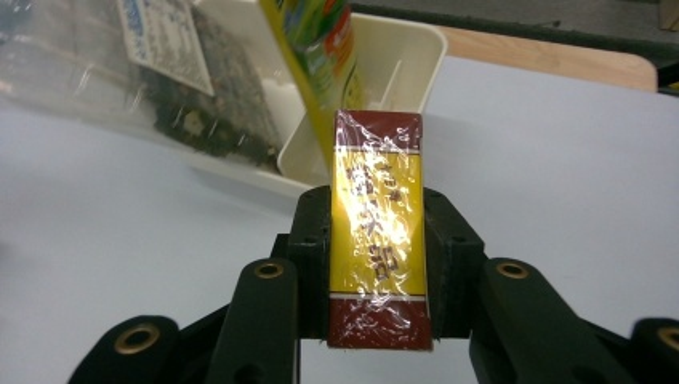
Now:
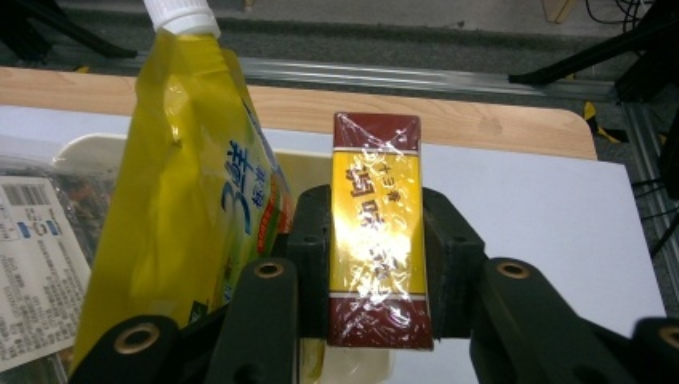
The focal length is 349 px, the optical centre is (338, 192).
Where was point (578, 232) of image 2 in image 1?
[614, 147]
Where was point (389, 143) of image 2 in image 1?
moved
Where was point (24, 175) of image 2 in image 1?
out of view
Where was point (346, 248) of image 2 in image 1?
moved
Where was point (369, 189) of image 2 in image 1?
moved
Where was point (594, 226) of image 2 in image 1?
[633, 145]
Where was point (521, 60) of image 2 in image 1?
hidden
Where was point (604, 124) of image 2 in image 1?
out of view
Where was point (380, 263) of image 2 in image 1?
moved
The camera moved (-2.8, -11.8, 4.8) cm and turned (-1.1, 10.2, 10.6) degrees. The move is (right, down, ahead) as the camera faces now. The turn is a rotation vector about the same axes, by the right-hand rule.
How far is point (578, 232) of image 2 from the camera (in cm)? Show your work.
Same point in image 1: (614, 147)
Lens distortion: small
With the camera's turn undone = (614, 147) rotated by (1.1, -10.2, -10.6) degrees = (514, 106)
Parallax in y = 106 - 232 = -126 px
Pixels from centre = 106 - 192 = -86 px
Depth = (focal length × move down - pixels from centre × move ahead) / parallax = (349 × (-11.8) - (-86) × 4.8) / (-126) = (-4118.2 - (-412.8)) / (-126) = -3705.4 / (-126) = 29.4 cm
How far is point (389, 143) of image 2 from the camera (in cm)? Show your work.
Same point in image 1: it moved, so can't triangulate
Estimated depth ≈ 10.0 cm
